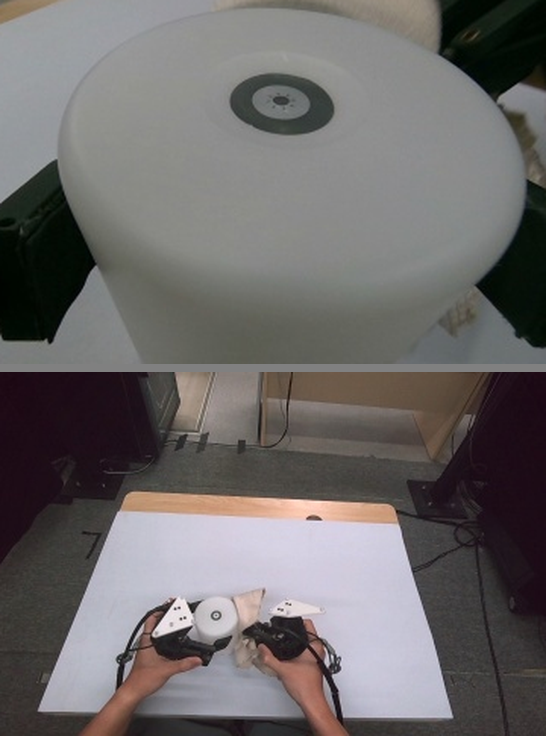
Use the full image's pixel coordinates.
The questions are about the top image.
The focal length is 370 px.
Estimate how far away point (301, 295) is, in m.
0.047
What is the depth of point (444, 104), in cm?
6.9
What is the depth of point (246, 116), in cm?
6.7
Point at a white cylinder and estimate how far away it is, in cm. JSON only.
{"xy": [292, 186], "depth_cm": 5.6}
